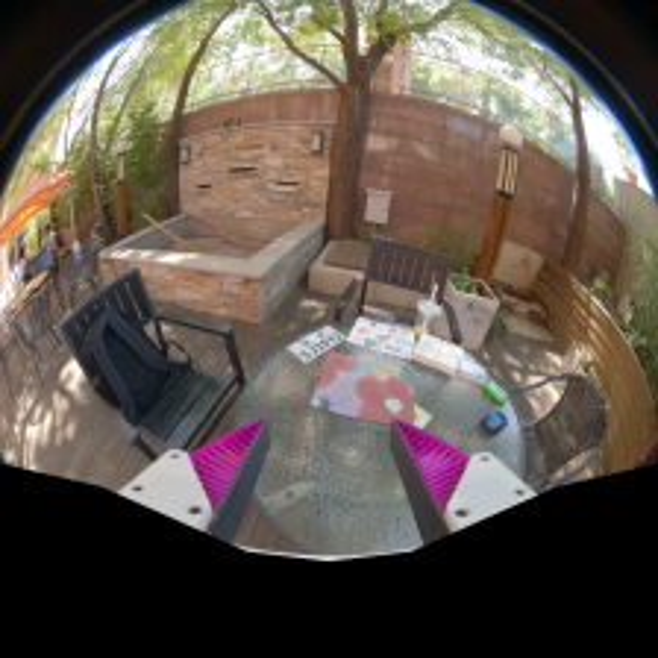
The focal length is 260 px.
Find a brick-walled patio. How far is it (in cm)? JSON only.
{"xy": [442, 163], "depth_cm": 260.5}
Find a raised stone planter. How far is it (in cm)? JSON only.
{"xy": [212, 265], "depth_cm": 185.8}
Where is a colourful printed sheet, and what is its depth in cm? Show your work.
Position in the image: (371, 389)
Endpoints: (320, 378), (414, 405)
Size in the image = √((414 − 320)² + (405 − 378)²) = 98 px
Real size ≈ 25.5 cm
Depth = focal length × real size / size in the image = 260 × 25.5 / 98 = 67.7 cm
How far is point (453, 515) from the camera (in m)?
0.066
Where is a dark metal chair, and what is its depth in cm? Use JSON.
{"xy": [186, 415], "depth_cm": 84.6}
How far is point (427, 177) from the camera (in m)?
2.779
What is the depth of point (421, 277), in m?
1.407
